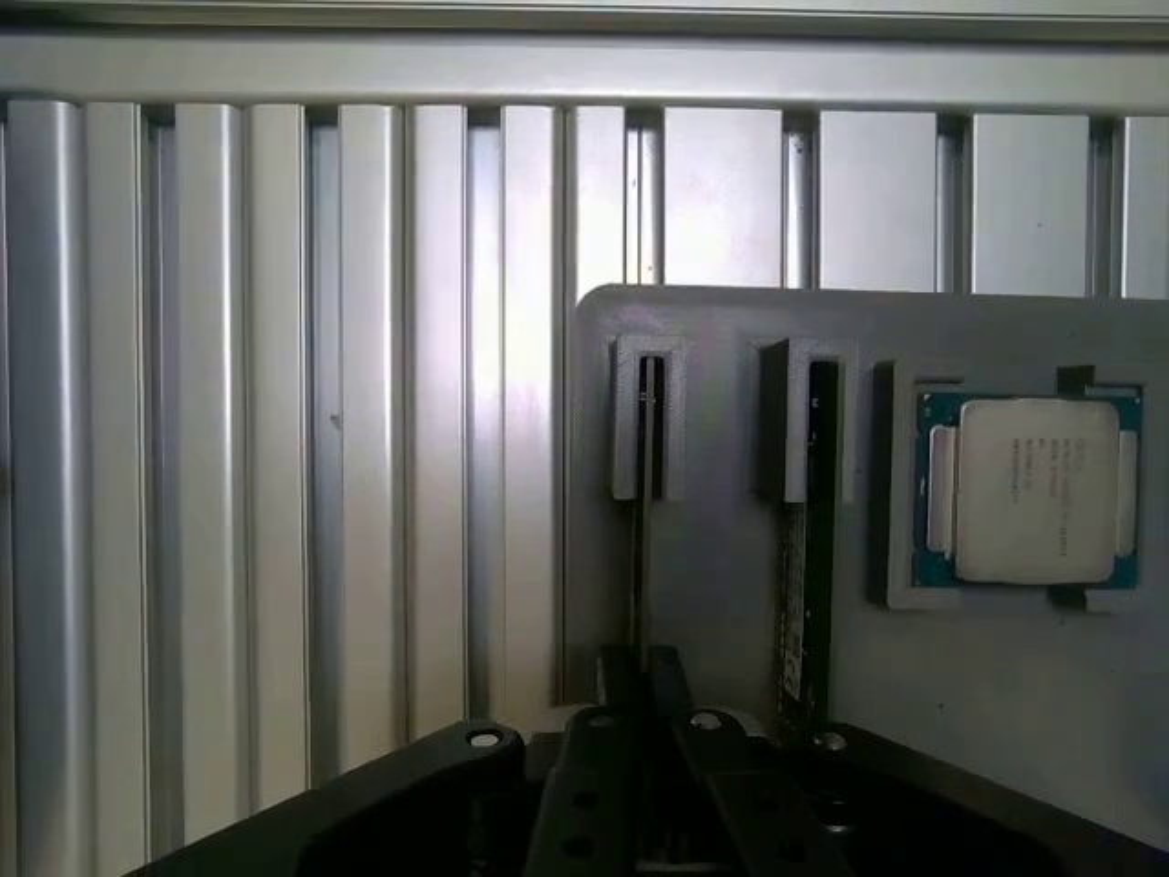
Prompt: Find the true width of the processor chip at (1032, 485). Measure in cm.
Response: Maybe 5.1 cm.

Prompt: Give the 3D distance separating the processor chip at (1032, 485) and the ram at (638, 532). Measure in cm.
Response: My estimate is 9.1 cm.

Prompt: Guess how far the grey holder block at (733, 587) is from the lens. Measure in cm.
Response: Maybe 17.5 cm.

